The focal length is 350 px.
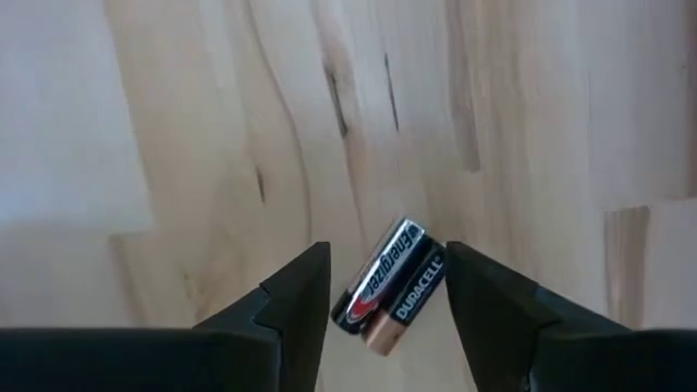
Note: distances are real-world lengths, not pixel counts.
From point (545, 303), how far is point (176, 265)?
0.427 ft

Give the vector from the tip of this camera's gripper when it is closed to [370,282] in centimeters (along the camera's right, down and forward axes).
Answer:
(-0.5, 1.2, 1.9)

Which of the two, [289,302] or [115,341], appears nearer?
[115,341]

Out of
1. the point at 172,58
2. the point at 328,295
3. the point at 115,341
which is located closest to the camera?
the point at 115,341

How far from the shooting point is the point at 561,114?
0.137 m

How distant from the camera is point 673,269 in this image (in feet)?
0.476

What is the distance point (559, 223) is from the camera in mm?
142

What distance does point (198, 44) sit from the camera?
0.429ft

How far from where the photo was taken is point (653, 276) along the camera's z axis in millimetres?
145

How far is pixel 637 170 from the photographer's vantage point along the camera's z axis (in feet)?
0.459

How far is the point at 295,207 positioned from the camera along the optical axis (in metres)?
0.139

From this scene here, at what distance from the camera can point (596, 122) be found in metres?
0.138

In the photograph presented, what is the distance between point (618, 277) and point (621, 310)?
0.049ft

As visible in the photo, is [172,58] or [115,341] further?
[172,58]

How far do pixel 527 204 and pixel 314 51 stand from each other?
10.2 cm

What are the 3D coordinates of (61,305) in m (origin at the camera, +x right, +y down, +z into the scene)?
(-0.118, 0.043, 0.141)

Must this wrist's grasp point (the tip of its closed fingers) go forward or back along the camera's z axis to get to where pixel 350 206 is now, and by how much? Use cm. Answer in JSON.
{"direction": "forward", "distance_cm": 3.0}

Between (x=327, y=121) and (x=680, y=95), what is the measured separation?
0.452 feet

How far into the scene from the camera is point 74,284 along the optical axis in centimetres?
14.0

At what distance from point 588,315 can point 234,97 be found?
0.416 ft

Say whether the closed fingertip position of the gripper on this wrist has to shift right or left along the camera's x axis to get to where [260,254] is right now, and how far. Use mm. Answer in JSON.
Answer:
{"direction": "left", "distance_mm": 48}

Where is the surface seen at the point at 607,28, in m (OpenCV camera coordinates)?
(0.096, -0.065, 0.133)

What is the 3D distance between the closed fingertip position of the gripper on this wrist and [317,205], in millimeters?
42

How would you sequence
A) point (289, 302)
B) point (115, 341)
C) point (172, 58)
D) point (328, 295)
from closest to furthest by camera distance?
point (115, 341) < point (289, 302) < point (328, 295) < point (172, 58)

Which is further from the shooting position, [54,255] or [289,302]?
[54,255]

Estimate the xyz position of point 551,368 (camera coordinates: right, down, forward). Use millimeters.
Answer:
(31, 27, 56)

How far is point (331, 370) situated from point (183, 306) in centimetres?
6.6
